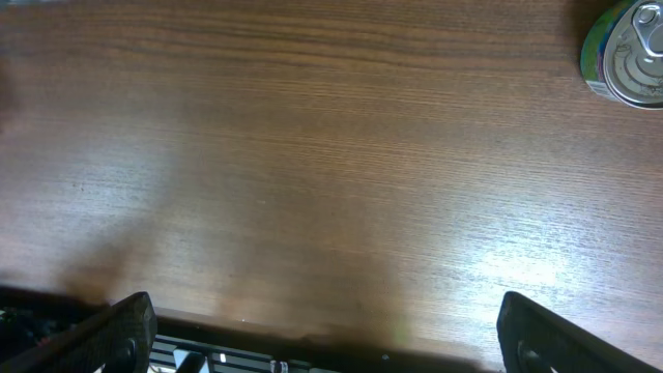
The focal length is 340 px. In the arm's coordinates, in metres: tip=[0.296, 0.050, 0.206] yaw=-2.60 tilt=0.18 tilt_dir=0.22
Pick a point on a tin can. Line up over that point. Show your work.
Tin can: pixel (623, 50)
Spot straight below the gripper: (371, 137)
Gap right in the picture ≈ 0.157 m
Gap up in the picture ≈ 0.071 m
Picture right, in the arm's axes = (cos(yaw), sin(yaw)) = (cos(-2.60), sin(-2.60)) = (-0.857, -0.516)
Picture up, in the arm's axes = (-sin(yaw), cos(yaw)) = (0.516, -0.857)
Move = gap right · picture right + gap up · picture up = 0.157 · (-0.857, -0.516) + 0.071 · (0.516, -0.857) = (-0.098, -0.142) m
New position = tip + move = (0.296, 0.050) + (-0.098, -0.142) = (0.198, -0.092) m
Length of the move = √((-0.098)² + (-0.142)²) = 0.173 m
Lined up to begin with (within 0.02 m)? 0.173 ≥ 0.02, so no
